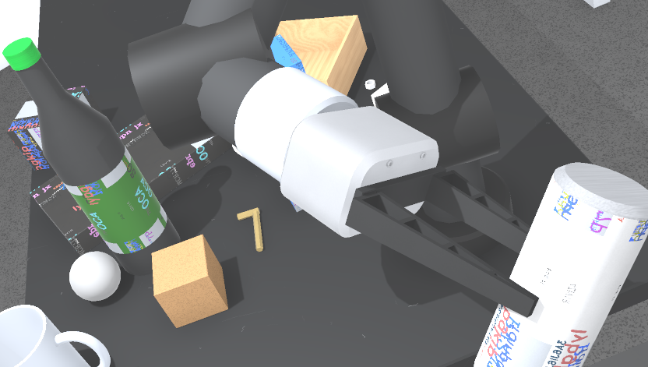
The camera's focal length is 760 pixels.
[request] Find the distance between the point at [414, 189] and the mug @ [50, 350]. Report lengths in millimeters. Leave out the unit.
[reply] 430
[request] how far is the point at [489, 222] from the bottle @ [94, 165] in real life
Report lengths in millimeters. Leave out the unit.
[reply] 467
[request] Could you check which is nearer to the camera, the ball @ [95, 276] or the mug @ [50, 350]?
[reply] mug
[request] Which is closer: the bottle @ [94, 165], the point at [18, 224]?
[reply] bottle @ [94, 165]
[request] How far off is the point at [489, 222] from whoever took this picture (millimeters)? Leave out the unit.
[reply] 462
